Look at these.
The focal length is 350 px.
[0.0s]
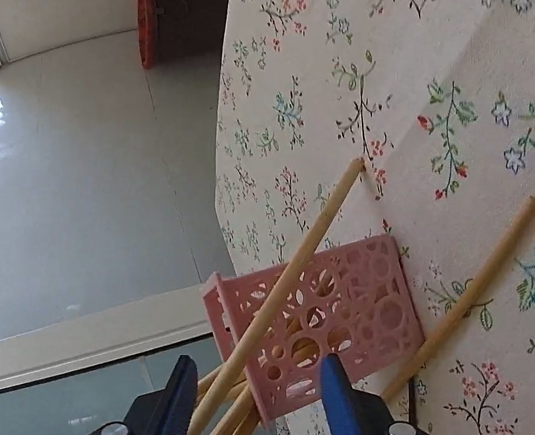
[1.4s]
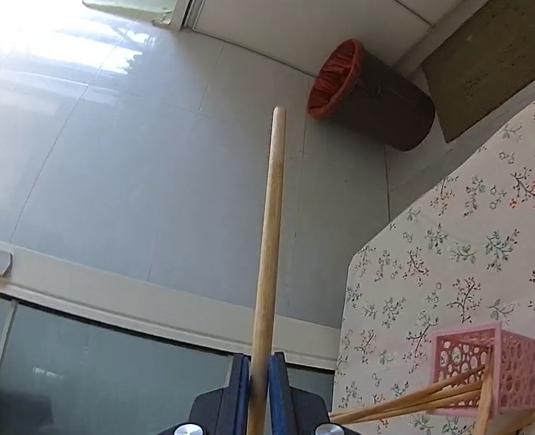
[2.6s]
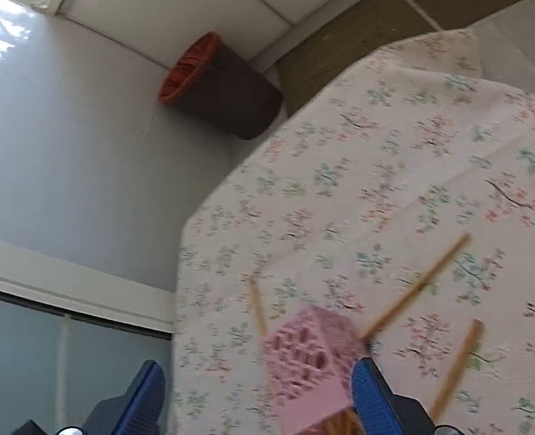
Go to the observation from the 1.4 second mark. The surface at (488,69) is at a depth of seventy-three centimetres.
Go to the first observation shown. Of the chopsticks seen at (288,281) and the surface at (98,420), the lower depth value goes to the chopsticks seen at (288,281).
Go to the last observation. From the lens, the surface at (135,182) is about eighty-two centimetres away.
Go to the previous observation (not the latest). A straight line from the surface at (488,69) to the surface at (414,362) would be seventy-seven centimetres long.
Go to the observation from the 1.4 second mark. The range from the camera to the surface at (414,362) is forty-two centimetres.
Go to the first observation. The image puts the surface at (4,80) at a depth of seventy-five centimetres.
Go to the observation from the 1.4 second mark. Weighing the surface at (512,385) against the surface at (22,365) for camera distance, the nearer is the surface at (512,385).
